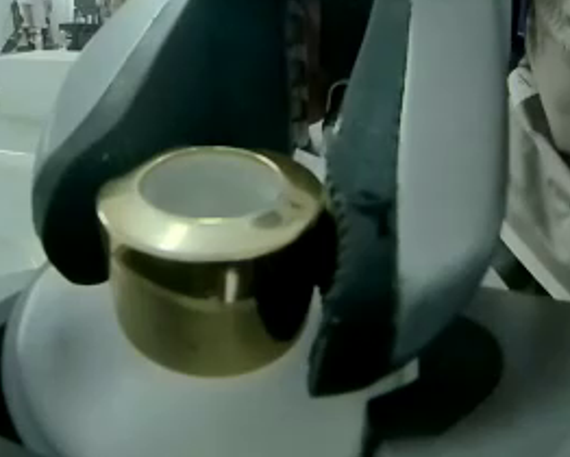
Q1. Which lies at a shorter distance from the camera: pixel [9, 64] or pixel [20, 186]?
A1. pixel [20, 186]

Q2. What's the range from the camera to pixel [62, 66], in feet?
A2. 6.8

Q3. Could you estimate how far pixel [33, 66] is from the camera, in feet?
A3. 6.7

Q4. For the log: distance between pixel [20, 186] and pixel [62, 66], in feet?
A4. 9.3

